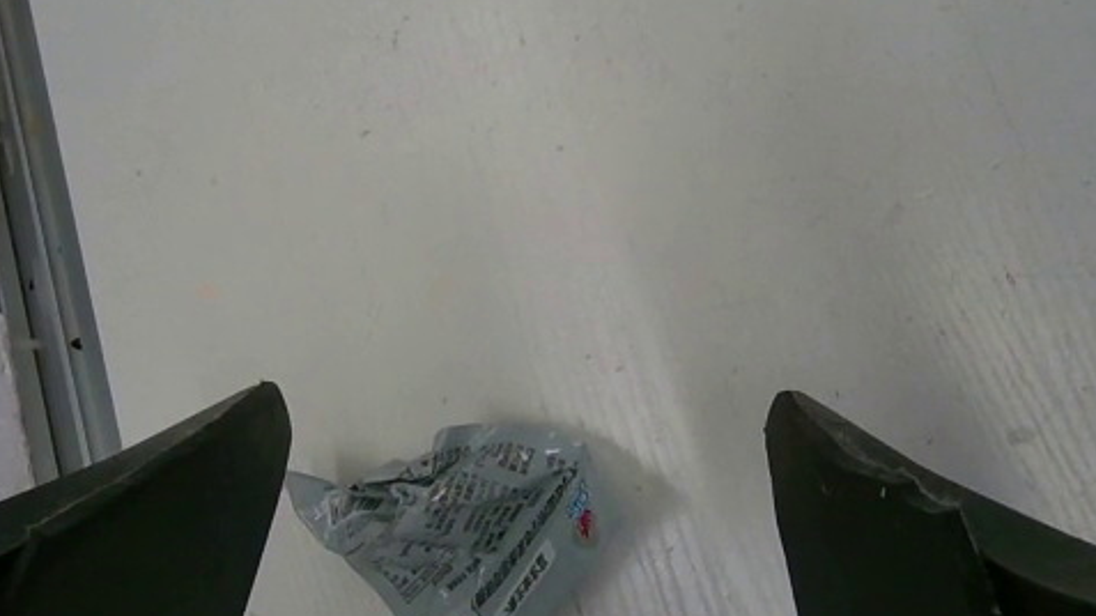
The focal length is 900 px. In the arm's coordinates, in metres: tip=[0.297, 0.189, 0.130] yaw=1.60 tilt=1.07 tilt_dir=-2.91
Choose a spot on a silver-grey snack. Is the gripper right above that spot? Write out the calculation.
Silver-grey snack: at (474, 539)
Spot straight below the gripper: (679, 425)
Gap right in the image ~ -0.059 m
Gap up in the image ~ -0.032 m
Image right, in the arm's axes = (cos(yaw), sin(yaw)) = (cos(1.60), sin(1.60)) = (-0.029, 1.000)
Image up, in the arm's axes = (-sin(yaw), cos(yaw)) = (-1.000, -0.029)
Move = gap right * image right + gap up * image up = -0.059 * (-0.029, 1.000) + (-0.032) * (-1.000, -0.029) = (0.034, -0.058) m
New position = tip + move = (0.297, 0.189) + (0.034, -0.058) = (0.331, 0.131) m
Length of the move = sqrt(0.034**2 + (-0.058)**2) = 0.067 m
Lined up (within 0.02 m)? 0.067 >= 0.02, so no
